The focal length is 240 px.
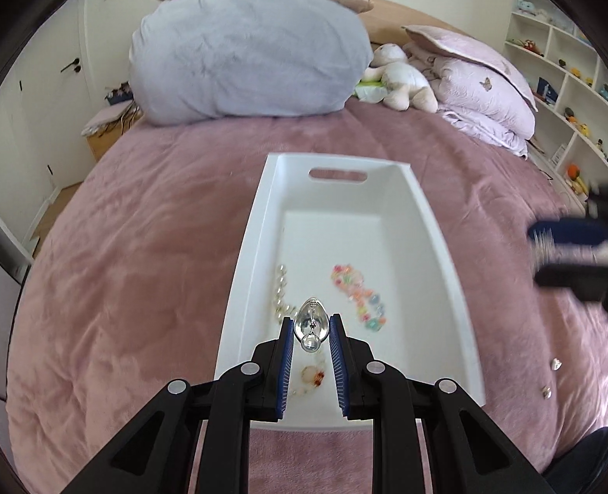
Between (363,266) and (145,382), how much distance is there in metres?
0.289

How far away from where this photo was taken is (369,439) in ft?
0.538

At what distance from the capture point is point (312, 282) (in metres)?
0.281

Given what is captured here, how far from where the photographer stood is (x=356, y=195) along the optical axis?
0.329 m

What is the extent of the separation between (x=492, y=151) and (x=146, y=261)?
3.610ft

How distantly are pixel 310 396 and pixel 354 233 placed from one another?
22.0 cm

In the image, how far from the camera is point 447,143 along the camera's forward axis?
492 millimetres

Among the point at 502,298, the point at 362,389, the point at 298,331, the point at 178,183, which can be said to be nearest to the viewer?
the point at 362,389

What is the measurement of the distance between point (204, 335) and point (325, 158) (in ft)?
0.826

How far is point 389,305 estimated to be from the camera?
260mm

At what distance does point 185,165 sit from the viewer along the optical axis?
396mm

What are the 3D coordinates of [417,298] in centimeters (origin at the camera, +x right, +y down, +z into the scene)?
(11.6, 5.1, 22.1)

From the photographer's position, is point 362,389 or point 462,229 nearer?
point 362,389

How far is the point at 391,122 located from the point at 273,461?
746mm

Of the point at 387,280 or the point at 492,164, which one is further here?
the point at 492,164

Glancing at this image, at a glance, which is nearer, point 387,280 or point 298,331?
point 298,331

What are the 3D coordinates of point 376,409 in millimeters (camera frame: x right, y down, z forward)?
(23, 51, 60)

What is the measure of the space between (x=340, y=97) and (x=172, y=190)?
0.458 meters

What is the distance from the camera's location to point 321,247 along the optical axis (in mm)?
315

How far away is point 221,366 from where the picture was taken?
0.127 meters

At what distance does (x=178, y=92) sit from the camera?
404mm

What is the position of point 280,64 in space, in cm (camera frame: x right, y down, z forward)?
(-5.1, -39.9, 40.4)

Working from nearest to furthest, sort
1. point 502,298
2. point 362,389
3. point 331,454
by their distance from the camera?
point 362,389 < point 331,454 < point 502,298
